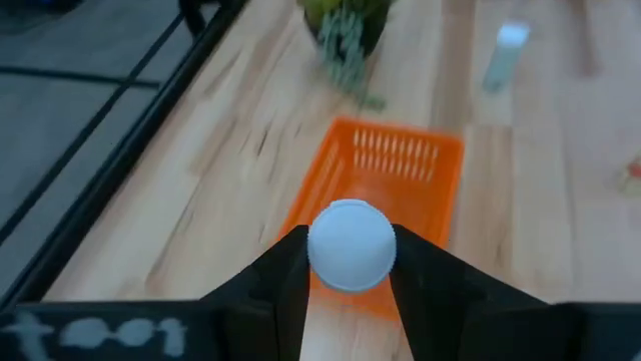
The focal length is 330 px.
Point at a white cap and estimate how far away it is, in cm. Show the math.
Location: (351, 237)
Edges: (352, 200), (352, 292)
Apparent size = 292 - 200 = 92 px
True size ≈ 2.7 cm
Depth = focal length * true size / apparent size = 330 * 2.7 / 92 = 9.7 cm
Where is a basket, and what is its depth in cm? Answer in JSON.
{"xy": [388, 165], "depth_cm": 30.6}
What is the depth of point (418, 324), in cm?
7.9
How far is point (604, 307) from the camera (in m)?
0.035
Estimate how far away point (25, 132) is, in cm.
188.1
